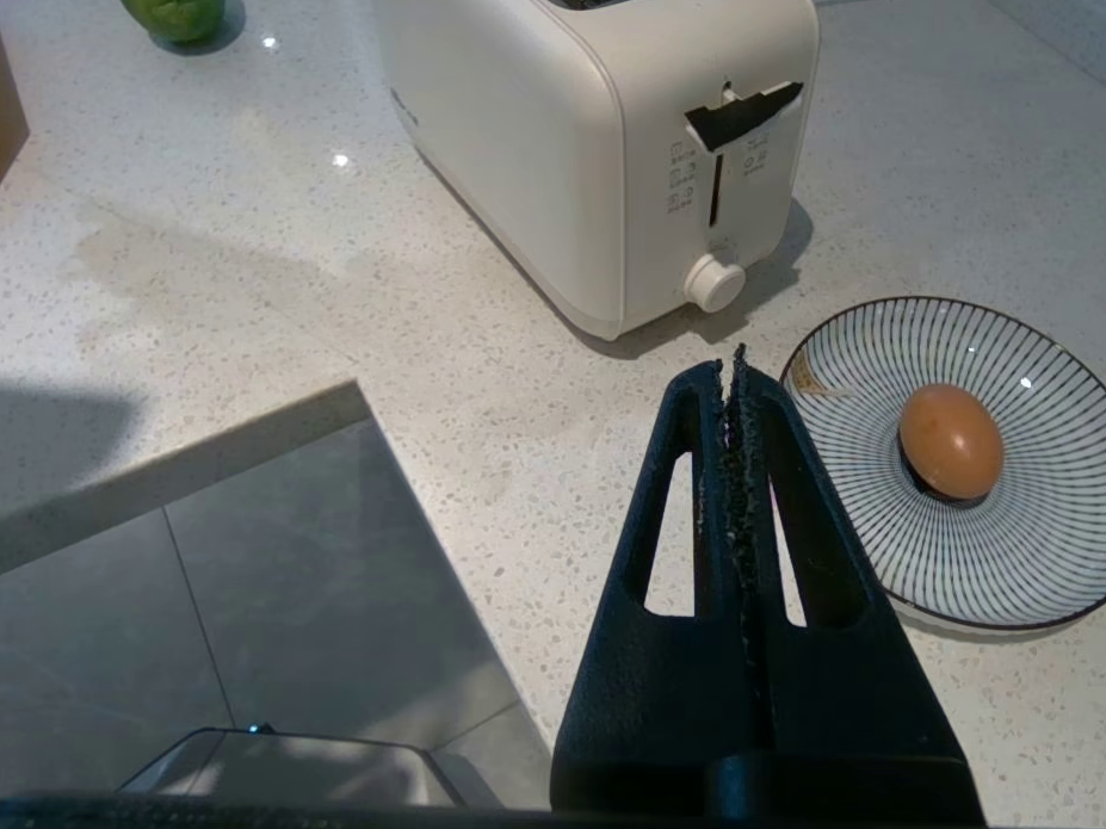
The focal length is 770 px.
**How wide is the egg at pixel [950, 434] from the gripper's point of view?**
5.6 cm

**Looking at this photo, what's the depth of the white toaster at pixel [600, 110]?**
Around 28.6 cm.

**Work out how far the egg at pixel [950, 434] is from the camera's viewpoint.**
It's 35.9 cm away.

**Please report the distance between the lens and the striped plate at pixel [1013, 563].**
I'd estimate 36.1 cm.

